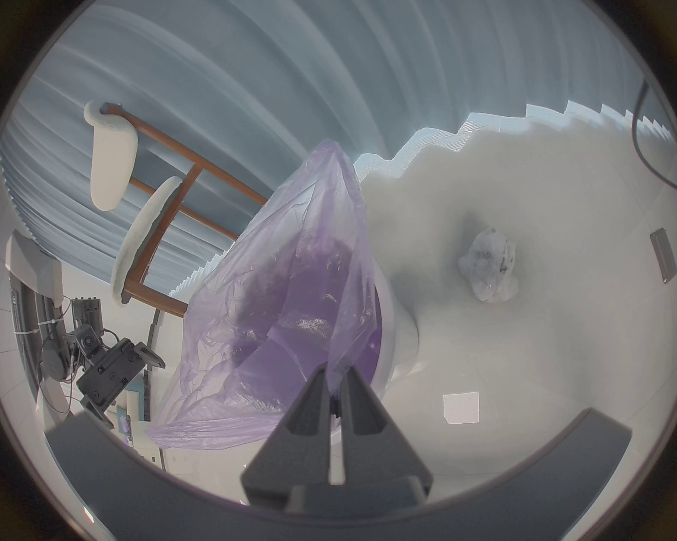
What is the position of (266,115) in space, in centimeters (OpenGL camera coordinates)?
(-18.3, 39.7, -36.0)

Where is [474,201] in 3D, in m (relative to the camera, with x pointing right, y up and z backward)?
(0.281, 0.144, -0.309)

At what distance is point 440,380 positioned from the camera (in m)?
0.239

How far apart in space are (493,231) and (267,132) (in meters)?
0.633

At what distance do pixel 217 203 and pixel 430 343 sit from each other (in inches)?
34.36

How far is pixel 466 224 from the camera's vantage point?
0.999 feet

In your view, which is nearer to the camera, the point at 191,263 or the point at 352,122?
the point at 352,122

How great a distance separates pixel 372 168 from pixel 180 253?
1298 mm

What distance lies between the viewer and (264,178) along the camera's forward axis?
0.556m

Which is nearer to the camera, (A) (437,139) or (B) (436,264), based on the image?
(B) (436,264)

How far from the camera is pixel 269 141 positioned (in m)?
0.483

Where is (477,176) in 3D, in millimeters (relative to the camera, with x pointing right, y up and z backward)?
(313, 211, -318)

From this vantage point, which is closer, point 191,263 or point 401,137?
point 401,137

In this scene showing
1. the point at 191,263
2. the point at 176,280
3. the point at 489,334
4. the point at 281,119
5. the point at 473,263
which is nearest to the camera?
the point at 489,334

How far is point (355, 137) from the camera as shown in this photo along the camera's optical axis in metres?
0.494

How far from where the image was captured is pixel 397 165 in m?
0.453

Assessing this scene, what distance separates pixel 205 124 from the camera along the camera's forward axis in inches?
13.80

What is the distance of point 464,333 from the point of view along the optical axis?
24.7 cm

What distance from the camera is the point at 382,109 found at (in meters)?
0.385

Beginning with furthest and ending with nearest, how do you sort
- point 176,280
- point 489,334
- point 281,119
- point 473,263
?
point 176,280 → point 281,119 → point 473,263 → point 489,334

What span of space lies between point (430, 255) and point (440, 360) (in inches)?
7.51

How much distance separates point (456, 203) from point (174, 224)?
44.78 inches

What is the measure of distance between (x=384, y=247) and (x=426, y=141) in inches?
14.25
